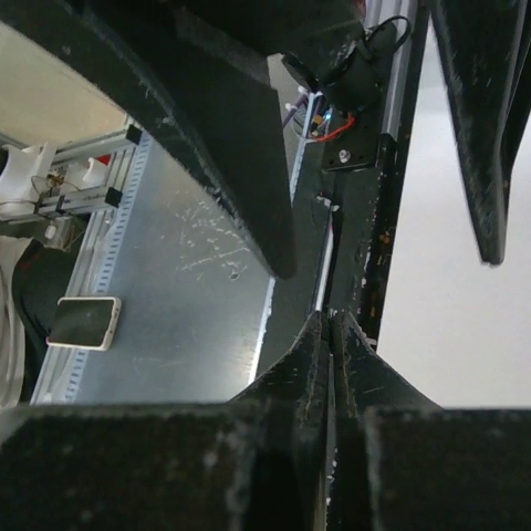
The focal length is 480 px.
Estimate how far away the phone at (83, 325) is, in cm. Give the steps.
True span ≈ 7.8 cm
Endpoints: (81, 347), (87, 298)
Apparent span = √((87 - 81)² + (347 - 298)²) = 49 px
Depth = focal length × true span / apparent span = 480 × 7.8 / 49 = 76.4 cm
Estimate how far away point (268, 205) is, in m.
0.16
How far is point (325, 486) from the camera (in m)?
0.08
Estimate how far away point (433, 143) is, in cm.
50.8
